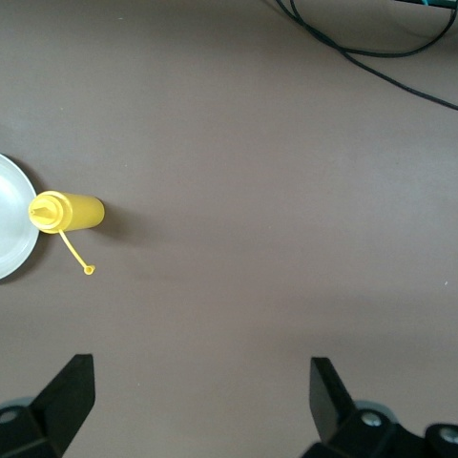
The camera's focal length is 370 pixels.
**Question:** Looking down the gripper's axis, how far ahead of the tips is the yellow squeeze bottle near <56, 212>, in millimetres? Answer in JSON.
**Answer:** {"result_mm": 249}

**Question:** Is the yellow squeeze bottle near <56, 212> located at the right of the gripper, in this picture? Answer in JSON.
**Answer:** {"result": false}

